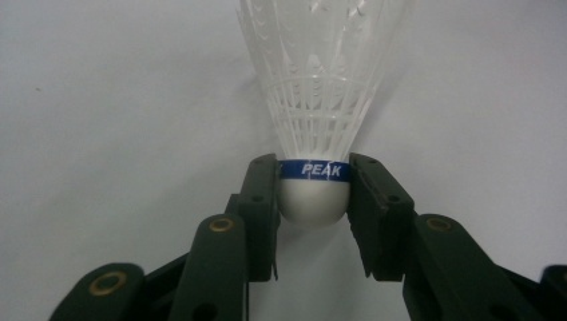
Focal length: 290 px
The direct distance between the surface at (36, 198) and the pale bench located at (100, 100) works out to 46mm.
The z-distance from the camera to the surface at (519, 92) is 168mm.
Between the surface at (359, 228) and the shuttlecock located at (320, 100), the distance is 39mm.
Weighing the pale bench located at (100, 100) against the shuttlecock located at (320, 100) for camera distance, the nearer is the shuttlecock.
The real-world distance between the surface at (519, 92) and the surface at (59, 143) is approximately 237mm.
Between the surface at (520, 191) and the surface at (359, 228), the one closer to the camera is the surface at (359, 228).
The distance from the camera to the surface at (36, 198) is 109mm.
The surface at (458, 167) lies at roughly 144mm from the camera.
